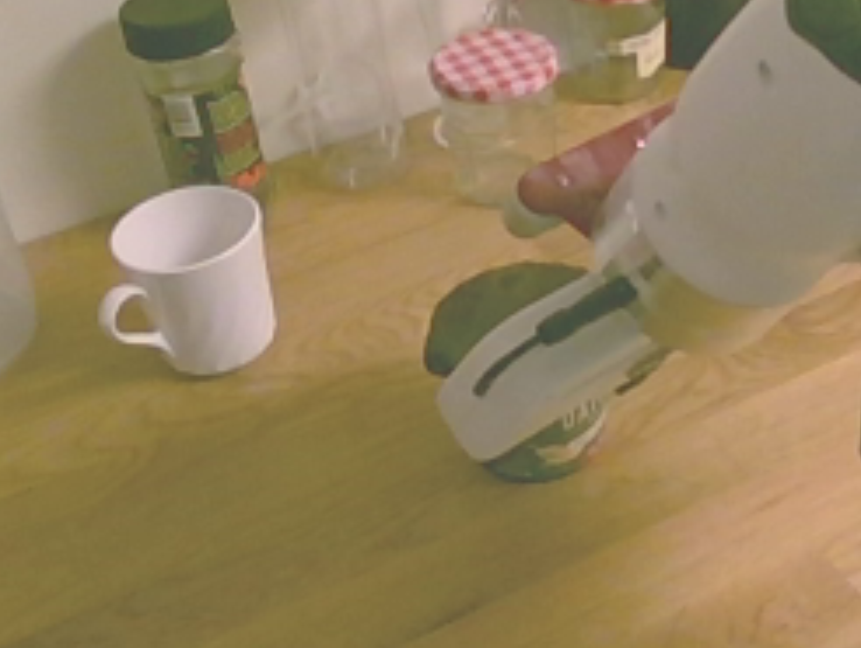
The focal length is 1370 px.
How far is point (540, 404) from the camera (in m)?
0.539
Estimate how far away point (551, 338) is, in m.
0.516
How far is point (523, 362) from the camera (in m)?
0.525
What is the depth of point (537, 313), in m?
0.538
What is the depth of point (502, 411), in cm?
54.3
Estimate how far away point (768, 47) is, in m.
0.439
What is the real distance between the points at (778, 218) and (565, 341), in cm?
11.1
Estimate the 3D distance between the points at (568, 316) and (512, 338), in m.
0.026
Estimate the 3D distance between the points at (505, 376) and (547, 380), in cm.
1.6
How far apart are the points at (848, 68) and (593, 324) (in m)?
0.168
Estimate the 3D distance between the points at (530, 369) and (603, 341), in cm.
3.3
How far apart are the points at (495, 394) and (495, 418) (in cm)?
1.2
